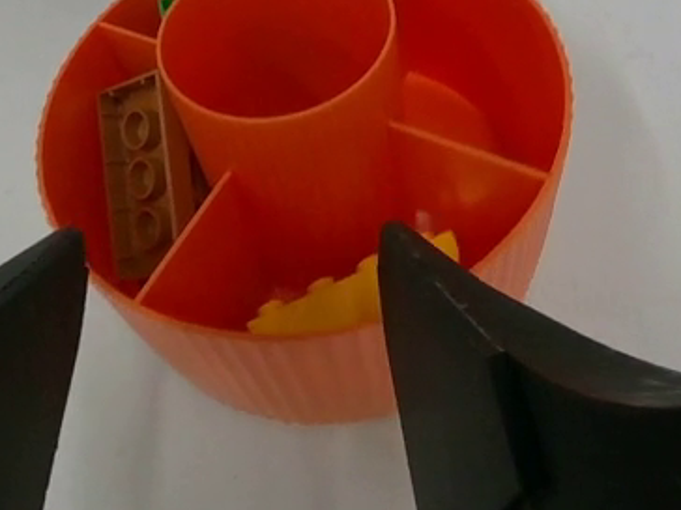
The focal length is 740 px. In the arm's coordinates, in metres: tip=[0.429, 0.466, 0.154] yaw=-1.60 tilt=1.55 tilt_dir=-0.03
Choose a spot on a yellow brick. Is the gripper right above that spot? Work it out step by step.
Yellow brick: at (330, 299)
Where the gripper would land: (301, 432)
Gap right in the picture ~ 0.017 m
Gap up in the picture ~ 0.010 m
Picture right, in the arm's axes = (cos(yaw), sin(yaw)) = (cos(-1.60), sin(-1.60)) = (-0.029, -1.000)
Picture up, in the arm's axes = (-sin(yaw), cos(yaw)) = (1.000, -0.029)
Move = gap right * picture right + gap up * picture up = 0.017 * (-0.029, -1.000) + 0.010 * (1.000, -0.029) = (0.010, -0.017) m
Target = tip + move = (0.429, 0.466) + (0.010, -0.017) = (0.439, 0.449) m
Length of the move = sqrt(0.010**2 + (-0.017)**2) = 0.01972 m
Lined up (within 0.02 m)? 0.01972 < 0.02, so yes
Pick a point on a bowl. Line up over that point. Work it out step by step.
Bowl: at (292, 376)
Where the gripper would land: (301, 432)
Gap right in the picture ~ 0.006 m
Gap up in the picture ~ -0.010 m (measured in the arm's xy plane; from this camera angle, the point appears above the landing spot)
Picture right, in the arm's axes = (cos(yaw), sin(yaw)) = (cos(-1.60), sin(-1.60)) = (-0.029, -1.000)
Picture up, in the arm's axes = (-sin(yaw), cos(yaw)) = (1.000, -0.029)
Move = gap right * picture right + gap up * picture up = 0.006 * (-0.029, -1.000) + (-0.010) * (1.000, -0.029) = (-0.010, -0.006) m
Target = tip + move = (0.429, 0.466) + (-0.010, -0.006) = (0.419, 0.460) m
Length of the move = sqrt((-0.010)**2 + (-0.006)**2) = 0.012 m
Lined up to begin with (within 0.02 m)? 0.012 < 0.02, so yes
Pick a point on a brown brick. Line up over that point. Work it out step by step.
Brown brick: at (146, 170)
Where the gripper would land: (301, 432)
Gap right in the picture ~ -0.040 m
Gap up in the picture ~ 0.066 m
Picture right, in the arm's axes = (cos(yaw), sin(yaw)) = (cos(-1.60), sin(-1.60)) = (-0.029, -1.000)
Picture up, in the arm's axes = (-sin(yaw), cos(yaw)) = (1.000, -0.029)
Move = gap right * picture right + gap up * picture up = -0.040 * (-0.029, -1.000) + 0.066 * (1.000, -0.029) = (0.067, 0.038) m
Target = tip + move = (0.429, 0.466) + (0.067, 0.038) = (0.496, 0.504) m
Length of the move = sqrt(0.067**2 + 0.038**2) = 0.077 m
Lined up to begin with (within 0.02 m)? 0.077 >= 0.02, so no
